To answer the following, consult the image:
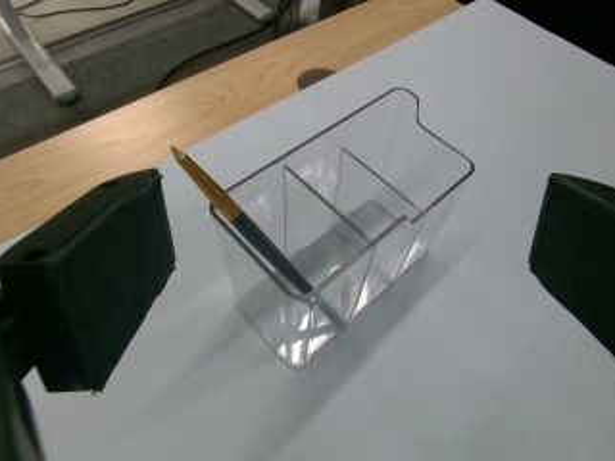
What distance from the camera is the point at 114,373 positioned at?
0.778ft

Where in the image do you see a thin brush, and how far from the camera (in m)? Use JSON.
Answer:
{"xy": [243, 225], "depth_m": 0.183}

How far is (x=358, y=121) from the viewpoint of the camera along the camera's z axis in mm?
219

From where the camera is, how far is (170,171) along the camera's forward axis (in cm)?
32.1

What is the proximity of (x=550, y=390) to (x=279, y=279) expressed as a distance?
0.187 meters

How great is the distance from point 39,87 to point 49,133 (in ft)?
0.721

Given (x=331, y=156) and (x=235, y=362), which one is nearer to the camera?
(x=331, y=156)

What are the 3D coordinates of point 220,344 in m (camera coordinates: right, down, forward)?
(-0.051, 0.067, 0.248)

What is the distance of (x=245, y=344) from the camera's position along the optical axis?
24.8 cm

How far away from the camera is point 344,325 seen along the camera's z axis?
0.827 ft

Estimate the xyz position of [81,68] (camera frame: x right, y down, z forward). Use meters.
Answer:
(-0.735, -0.530, 1.391)

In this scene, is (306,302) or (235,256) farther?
(235,256)

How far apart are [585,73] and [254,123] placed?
0.337 m

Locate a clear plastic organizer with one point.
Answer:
(373, 206)

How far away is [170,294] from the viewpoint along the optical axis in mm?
265

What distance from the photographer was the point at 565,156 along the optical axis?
343 millimetres

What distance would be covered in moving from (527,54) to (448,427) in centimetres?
38.2

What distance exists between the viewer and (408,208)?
0.209 m

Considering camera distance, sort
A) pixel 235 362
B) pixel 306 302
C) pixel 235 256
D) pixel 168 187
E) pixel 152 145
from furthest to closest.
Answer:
pixel 152 145
pixel 168 187
pixel 235 362
pixel 235 256
pixel 306 302
